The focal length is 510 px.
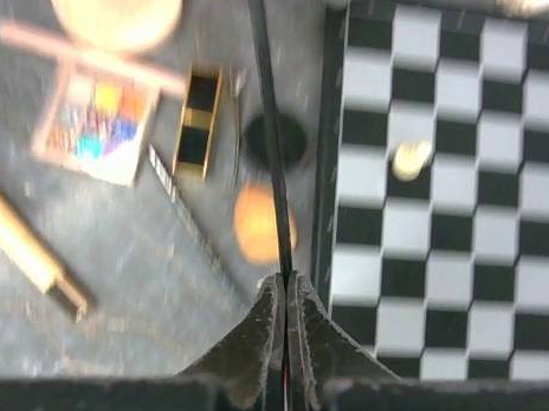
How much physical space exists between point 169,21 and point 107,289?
7.59 inches

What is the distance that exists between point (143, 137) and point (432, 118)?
0.688 feet

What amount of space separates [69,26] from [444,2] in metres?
0.27

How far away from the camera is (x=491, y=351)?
0.37 meters

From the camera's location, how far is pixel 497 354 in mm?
370

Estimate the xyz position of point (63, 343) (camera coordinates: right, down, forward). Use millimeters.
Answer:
(-145, 95, 353)

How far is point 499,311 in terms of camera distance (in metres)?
0.37

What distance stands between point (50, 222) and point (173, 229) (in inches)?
3.29

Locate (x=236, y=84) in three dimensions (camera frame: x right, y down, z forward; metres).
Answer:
(-0.028, -0.089, 0.381)

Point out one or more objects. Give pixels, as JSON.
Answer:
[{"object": "thin black pencil", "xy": [266, 96]}]

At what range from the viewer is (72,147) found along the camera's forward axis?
1.179 ft

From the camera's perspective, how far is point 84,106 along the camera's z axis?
0.36m

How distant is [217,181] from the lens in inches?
14.76

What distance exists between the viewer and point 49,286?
1.110ft

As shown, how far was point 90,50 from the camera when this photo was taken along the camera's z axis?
1.188 ft
